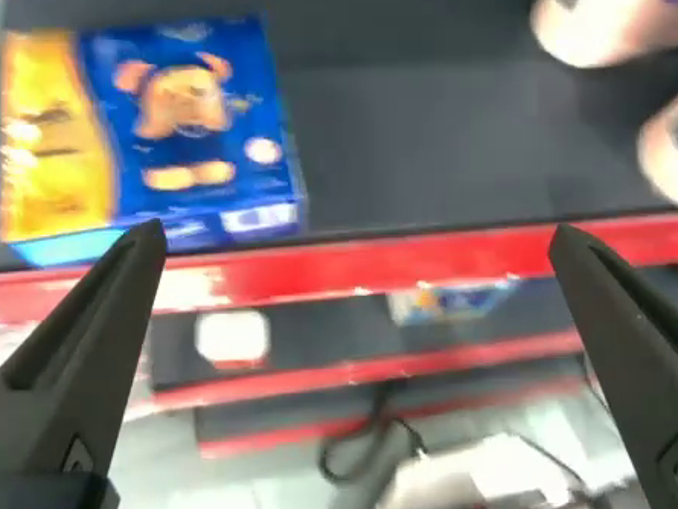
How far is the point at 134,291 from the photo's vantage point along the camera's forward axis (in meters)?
0.106

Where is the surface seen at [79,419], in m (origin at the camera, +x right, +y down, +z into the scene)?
(-0.042, 0.027, 0.079)

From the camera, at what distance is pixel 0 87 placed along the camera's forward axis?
32.7 centimetres

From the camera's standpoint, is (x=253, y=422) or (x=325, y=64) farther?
(x=253, y=422)

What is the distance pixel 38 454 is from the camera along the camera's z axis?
0.218 feet

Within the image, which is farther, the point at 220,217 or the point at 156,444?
the point at 156,444

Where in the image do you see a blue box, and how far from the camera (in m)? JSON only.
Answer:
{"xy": [180, 124], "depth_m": 0.277}

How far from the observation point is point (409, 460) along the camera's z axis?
3.597ft

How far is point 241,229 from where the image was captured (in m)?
0.283

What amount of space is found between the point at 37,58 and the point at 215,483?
102.1 cm

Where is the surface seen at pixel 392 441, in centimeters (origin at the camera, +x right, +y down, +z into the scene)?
(11.9, 42.1, 111.3)

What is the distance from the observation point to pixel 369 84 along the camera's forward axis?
0.363 m

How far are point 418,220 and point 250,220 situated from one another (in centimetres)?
11.1

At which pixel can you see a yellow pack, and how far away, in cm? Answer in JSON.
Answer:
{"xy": [43, 131], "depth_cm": 26.9}

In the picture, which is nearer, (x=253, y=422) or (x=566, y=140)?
(x=566, y=140)

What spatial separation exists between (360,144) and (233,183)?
0.110m

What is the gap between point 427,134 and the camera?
1.153 ft

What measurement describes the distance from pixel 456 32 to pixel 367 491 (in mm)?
977

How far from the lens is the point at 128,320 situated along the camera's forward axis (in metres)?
0.102
